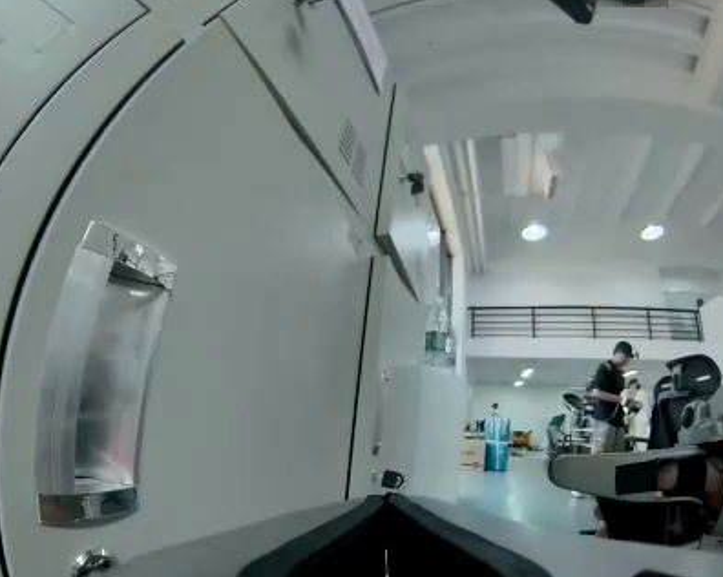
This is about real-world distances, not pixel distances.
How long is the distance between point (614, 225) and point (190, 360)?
6530 mm

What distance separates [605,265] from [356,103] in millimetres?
6836

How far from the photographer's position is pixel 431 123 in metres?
1.496

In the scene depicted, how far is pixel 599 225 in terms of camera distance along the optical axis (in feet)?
14.446

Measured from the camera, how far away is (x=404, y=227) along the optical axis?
0.472m

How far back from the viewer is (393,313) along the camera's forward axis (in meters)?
0.413

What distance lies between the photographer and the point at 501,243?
5624 millimetres

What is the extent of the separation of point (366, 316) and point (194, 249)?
0.233 metres

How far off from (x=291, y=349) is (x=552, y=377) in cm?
598.0

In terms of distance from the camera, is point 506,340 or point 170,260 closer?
point 170,260

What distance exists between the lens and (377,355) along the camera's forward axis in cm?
33.5

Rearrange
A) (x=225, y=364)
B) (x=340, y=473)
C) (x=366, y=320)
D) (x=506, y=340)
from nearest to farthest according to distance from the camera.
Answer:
(x=225, y=364), (x=340, y=473), (x=366, y=320), (x=506, y=340)

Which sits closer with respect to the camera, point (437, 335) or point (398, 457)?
point (398, 457)

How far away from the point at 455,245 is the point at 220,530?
5884mm

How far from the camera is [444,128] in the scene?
150.1cm

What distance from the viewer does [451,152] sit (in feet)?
13.637

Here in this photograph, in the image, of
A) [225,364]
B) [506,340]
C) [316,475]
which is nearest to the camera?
[225,364]

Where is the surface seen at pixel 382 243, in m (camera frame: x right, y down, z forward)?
(0.030, -0.064, 0.401)

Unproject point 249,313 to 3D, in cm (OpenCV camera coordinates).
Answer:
(-6.9, 1.3, 16.5)

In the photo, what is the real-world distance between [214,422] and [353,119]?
372 mm

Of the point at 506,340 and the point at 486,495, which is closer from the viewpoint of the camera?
the point at 486,495

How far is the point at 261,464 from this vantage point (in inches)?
5.88

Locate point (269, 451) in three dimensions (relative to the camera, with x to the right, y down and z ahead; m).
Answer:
(-0.064, 0.107, 0.158)
